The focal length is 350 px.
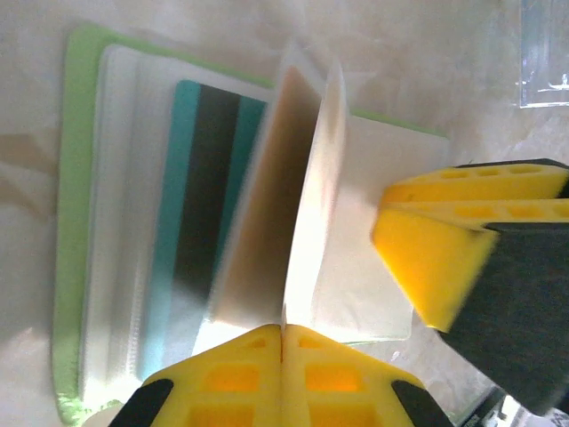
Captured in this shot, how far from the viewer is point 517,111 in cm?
24.4

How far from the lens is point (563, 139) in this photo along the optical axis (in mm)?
326

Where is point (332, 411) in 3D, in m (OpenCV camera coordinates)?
(0.009, 0.033, 0.058)

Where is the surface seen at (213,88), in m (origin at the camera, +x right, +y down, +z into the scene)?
(-0.019, -0.037, 0.100)

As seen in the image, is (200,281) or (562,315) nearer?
(562,315)

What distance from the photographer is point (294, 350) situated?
7.6 cm

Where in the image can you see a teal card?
(191,213)

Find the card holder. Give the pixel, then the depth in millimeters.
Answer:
(76, 222), 88 millimeters

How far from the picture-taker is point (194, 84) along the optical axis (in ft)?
0.316

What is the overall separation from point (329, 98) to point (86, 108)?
0.070m

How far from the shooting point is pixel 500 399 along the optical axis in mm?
425

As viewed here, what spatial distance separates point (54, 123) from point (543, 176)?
15.0cm

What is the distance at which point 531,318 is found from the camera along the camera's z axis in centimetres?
8.7

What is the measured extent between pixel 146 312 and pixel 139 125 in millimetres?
54

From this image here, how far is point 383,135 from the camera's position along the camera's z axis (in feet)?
0.474

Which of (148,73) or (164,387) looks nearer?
(164,387)

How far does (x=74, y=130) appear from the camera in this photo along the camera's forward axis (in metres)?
0.083

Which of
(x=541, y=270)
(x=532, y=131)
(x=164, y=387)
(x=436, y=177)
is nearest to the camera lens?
(x=164, y=387)

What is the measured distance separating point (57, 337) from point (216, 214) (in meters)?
0.054
